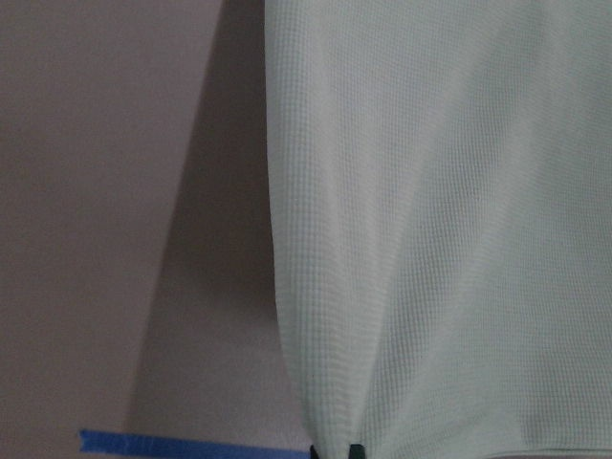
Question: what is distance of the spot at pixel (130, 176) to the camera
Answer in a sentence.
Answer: The z-distance from the camera to the spot at pixel (130, 176) is 197 millimetres.

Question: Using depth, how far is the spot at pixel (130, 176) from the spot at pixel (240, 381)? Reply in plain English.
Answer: Straight-line distance, the spot at pixel (130, 176) to the spot at pixel (240, 381): 109 millimetres.

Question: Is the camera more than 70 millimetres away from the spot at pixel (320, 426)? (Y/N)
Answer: Y

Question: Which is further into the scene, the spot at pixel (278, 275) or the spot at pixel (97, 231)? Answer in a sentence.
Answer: Comparing the spot at pixel (97, 231) and the spot at pixel (278, 275), the more distant object is the spot at pixel (97, 231).

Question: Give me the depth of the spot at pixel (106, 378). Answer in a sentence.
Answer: Along the camera's viewing axis, the spot at pixel (106, 378) is 196 millimetres out.

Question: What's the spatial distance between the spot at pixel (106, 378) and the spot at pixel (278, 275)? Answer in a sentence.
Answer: Taking depth into account, the spot at pixel (106, 378) and the spot at pixel (278, 275) are 102 millimetres apart.

